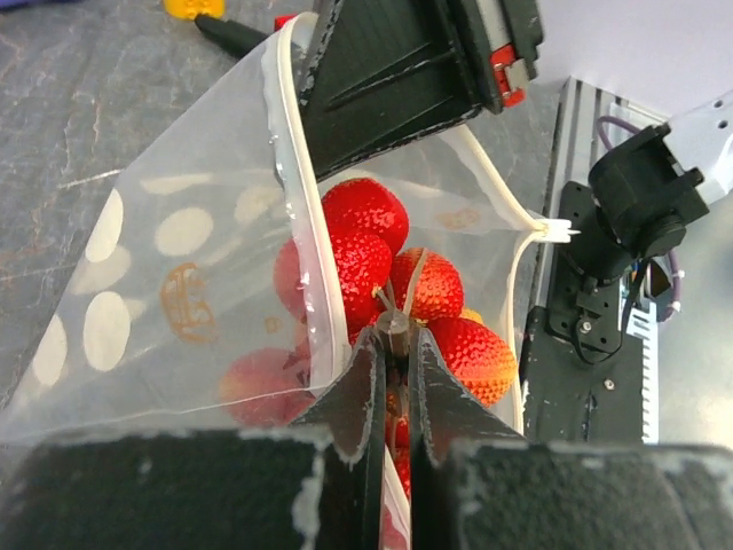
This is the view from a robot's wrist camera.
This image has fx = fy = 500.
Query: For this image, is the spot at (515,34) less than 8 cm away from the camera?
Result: nope
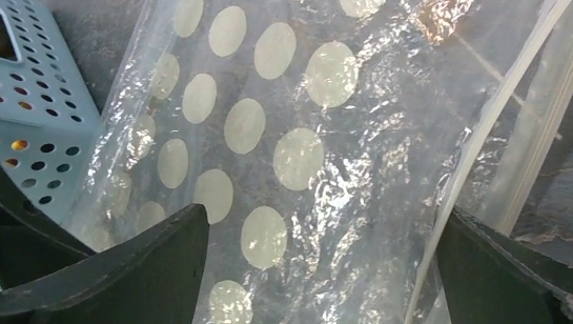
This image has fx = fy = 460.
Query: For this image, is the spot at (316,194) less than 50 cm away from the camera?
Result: yep
